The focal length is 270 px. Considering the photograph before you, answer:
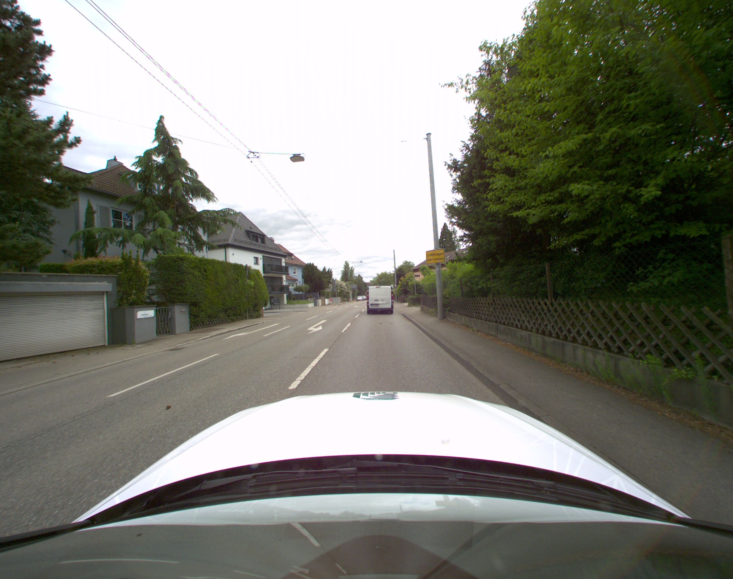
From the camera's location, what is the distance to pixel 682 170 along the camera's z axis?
2.71 metres

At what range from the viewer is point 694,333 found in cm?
287

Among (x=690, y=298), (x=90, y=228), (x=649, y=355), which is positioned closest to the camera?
(x=649, y=355)

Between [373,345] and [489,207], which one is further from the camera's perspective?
[373,345]

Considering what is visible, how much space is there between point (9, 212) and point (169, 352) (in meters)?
13.1

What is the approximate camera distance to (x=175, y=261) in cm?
1302

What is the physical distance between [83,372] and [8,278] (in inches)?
181

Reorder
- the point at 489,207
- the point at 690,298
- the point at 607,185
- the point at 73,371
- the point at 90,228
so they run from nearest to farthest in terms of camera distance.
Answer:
the point at 607,185 → the point at 690,298 → the point at 489,207 → the point at 73,371 → the point at 90,228

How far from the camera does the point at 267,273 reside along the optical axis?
34972mm

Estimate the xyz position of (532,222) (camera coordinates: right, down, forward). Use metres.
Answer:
(3.20, -1.28, 5.44)

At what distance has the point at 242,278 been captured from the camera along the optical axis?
57.9 feet

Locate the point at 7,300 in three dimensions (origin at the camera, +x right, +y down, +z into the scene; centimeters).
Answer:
(-1078, 37, 812)

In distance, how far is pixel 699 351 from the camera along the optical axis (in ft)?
8.78

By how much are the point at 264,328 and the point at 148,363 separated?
622cm

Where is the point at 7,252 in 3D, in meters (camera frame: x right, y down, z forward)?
(-9.50, -0.91, 7.16)

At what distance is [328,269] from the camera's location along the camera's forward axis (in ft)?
253

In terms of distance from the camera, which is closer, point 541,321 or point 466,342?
point 541,321

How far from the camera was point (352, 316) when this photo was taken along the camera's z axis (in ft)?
54.7

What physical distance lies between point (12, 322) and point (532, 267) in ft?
48.1

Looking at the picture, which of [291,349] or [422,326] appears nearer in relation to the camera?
[291,349]

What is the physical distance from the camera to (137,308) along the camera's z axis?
33.9 ft

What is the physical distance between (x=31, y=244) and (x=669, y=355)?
12683 mm

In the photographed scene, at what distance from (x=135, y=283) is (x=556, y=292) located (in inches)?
567
